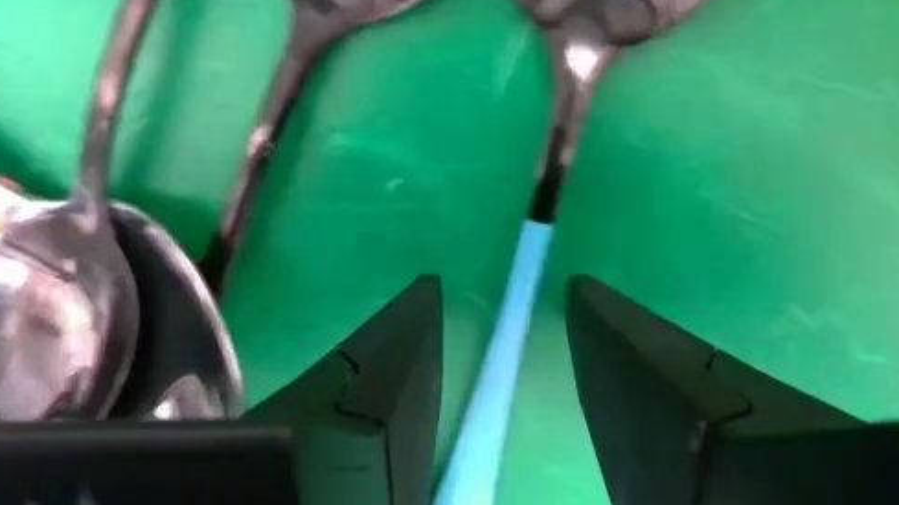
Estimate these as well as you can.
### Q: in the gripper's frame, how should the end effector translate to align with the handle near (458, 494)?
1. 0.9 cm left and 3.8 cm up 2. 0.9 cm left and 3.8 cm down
2

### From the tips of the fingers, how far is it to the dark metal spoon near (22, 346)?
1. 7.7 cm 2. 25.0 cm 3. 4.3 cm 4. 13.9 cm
1

